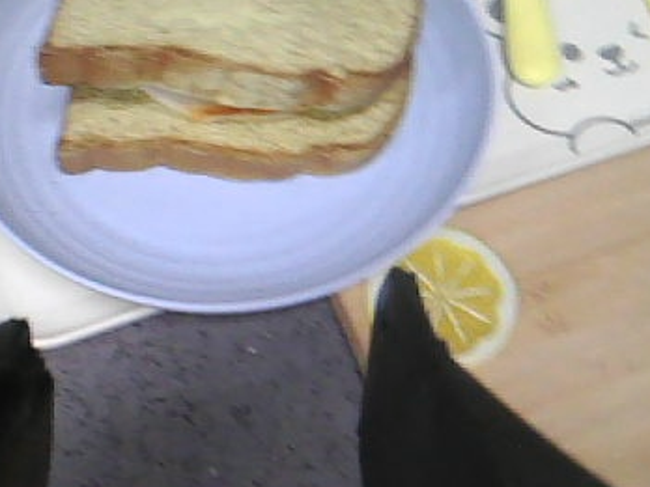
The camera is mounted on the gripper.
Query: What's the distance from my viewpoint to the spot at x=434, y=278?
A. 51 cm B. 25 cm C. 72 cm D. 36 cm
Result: D.
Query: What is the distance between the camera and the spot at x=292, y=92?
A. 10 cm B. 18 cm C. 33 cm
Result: C.
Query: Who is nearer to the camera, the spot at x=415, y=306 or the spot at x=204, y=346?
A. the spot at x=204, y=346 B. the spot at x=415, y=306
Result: B.
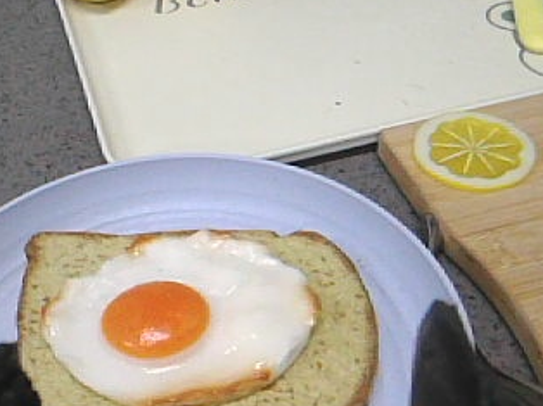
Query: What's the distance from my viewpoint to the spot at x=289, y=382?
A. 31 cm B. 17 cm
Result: A.
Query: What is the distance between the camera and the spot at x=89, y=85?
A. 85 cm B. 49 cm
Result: B.
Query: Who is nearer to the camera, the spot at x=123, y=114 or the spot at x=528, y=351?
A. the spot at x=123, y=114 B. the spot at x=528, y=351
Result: B.
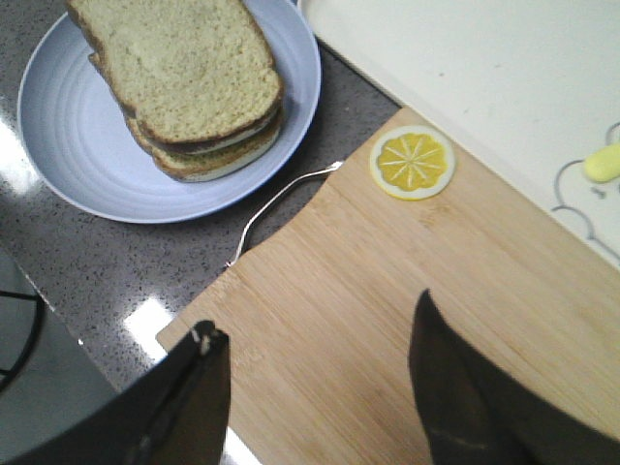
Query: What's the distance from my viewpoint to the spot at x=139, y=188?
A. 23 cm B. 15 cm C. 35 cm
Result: C.
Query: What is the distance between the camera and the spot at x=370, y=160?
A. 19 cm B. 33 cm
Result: B.
